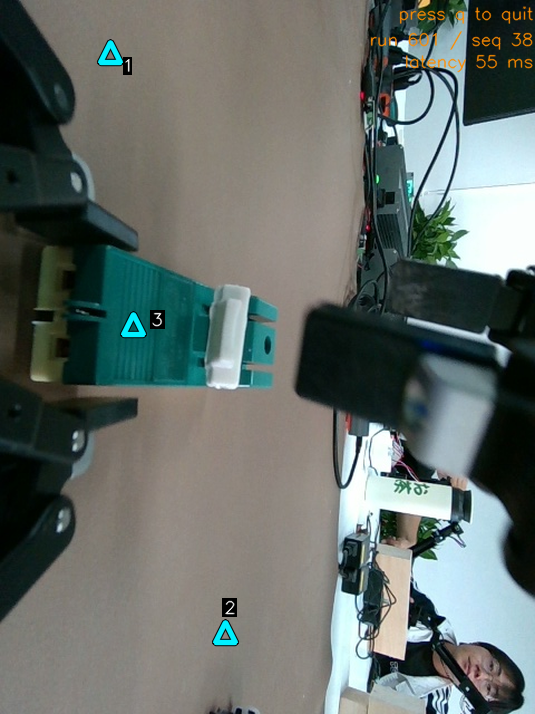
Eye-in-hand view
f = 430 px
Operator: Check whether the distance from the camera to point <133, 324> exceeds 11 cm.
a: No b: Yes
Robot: b: Yes
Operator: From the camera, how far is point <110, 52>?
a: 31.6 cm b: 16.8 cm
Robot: b: 16.8 cm
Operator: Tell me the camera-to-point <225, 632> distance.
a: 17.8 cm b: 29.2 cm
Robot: b: 29.2 cm
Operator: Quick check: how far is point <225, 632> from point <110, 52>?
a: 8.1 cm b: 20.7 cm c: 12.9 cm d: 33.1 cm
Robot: d: 33.1 cm
